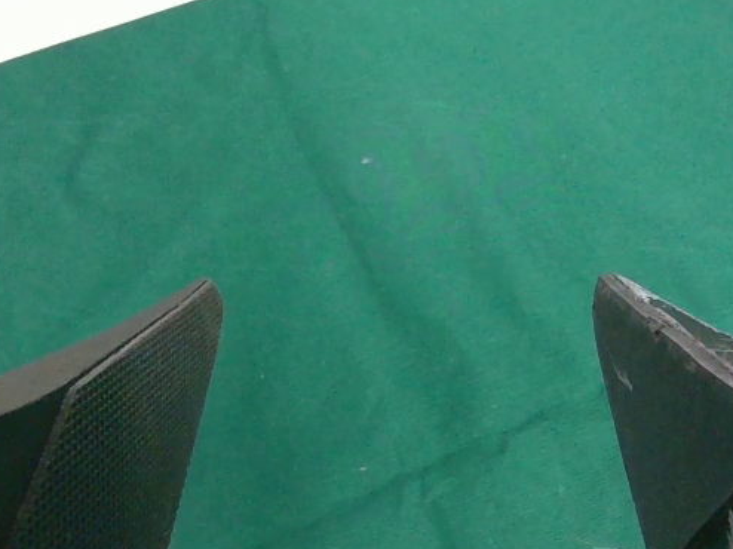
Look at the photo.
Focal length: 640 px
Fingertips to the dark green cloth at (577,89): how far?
~26.0 centimetres
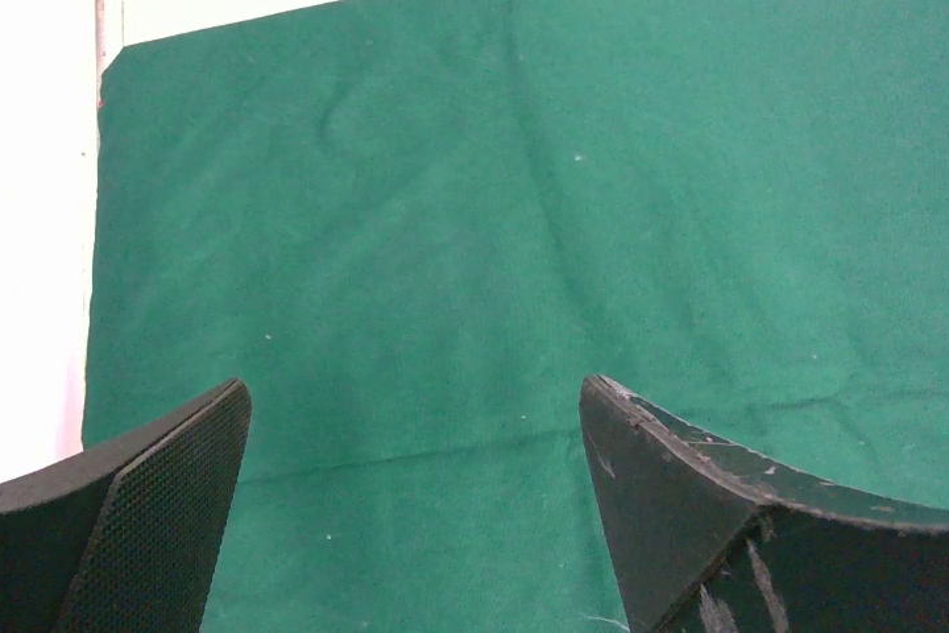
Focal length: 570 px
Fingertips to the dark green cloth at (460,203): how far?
~21.0 centimetres
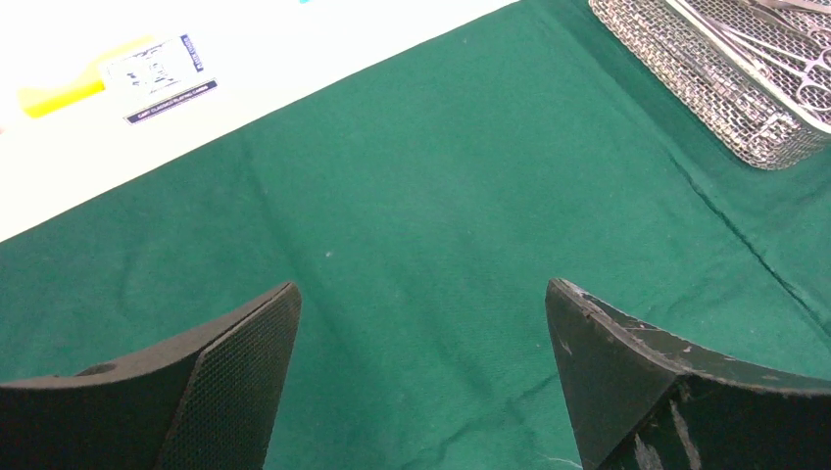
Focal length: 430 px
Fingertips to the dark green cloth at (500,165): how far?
~22.5 centimetres
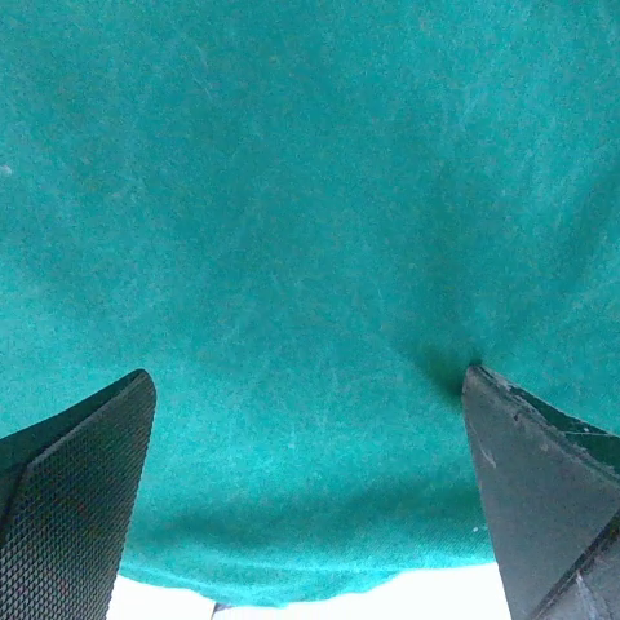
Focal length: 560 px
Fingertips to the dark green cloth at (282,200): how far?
~5.0 centimetres
